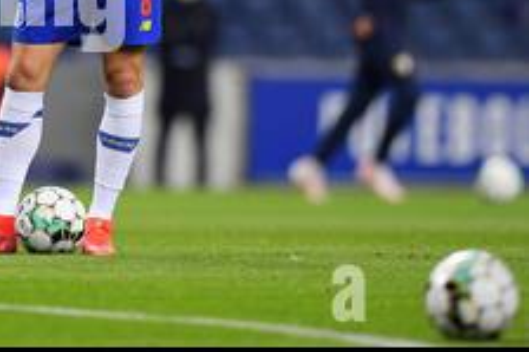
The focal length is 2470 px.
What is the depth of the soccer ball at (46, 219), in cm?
1003.1
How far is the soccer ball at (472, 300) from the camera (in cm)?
714.1
